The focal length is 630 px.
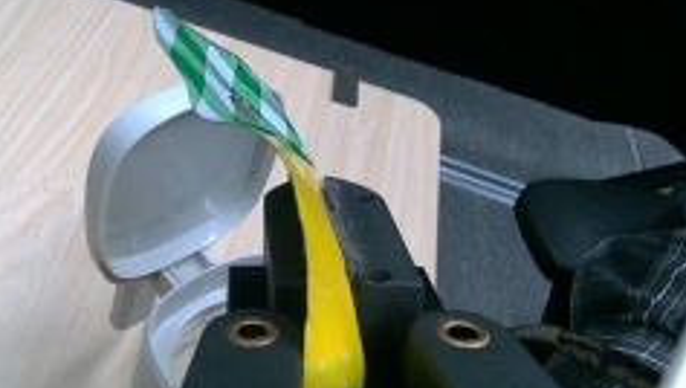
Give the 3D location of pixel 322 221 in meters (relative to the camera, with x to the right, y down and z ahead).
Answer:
(-0.003, 0.004, 0.095)

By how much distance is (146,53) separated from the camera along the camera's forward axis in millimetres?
480

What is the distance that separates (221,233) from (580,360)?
16.3 centimetres

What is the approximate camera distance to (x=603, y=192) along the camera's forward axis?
19.92 inches

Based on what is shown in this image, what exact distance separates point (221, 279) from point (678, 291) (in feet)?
0.709

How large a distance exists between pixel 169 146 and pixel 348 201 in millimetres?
105

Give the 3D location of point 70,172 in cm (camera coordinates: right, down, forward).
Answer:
(-17.2, -1.4, 37.9)

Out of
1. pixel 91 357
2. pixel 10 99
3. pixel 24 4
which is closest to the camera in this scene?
pixel 91 357

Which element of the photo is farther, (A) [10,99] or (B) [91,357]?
(A) [10,99]

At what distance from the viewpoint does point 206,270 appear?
0.238 m

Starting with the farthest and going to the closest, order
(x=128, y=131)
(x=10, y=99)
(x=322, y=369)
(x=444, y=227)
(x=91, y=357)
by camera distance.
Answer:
(x=444, y=227), (x=10, y=99), (x=91, y=357), (x=128, y=131), (x=322, y=369)

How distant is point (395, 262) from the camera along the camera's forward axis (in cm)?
8.9

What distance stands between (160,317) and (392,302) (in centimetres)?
15.8

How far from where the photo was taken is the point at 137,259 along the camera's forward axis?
21.9cm

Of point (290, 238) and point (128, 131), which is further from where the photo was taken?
point (128, 131)

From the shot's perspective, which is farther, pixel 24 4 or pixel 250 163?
pixel 24 4

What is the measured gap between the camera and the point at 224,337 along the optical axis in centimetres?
7.0

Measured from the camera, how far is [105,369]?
30.4cm

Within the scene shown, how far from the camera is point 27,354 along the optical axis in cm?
29.5

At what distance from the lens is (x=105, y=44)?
0.472m

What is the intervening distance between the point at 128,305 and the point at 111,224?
99 mm

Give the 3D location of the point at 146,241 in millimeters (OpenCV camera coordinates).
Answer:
(-71, 17, 219)

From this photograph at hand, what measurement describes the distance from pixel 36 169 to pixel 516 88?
4.327ft
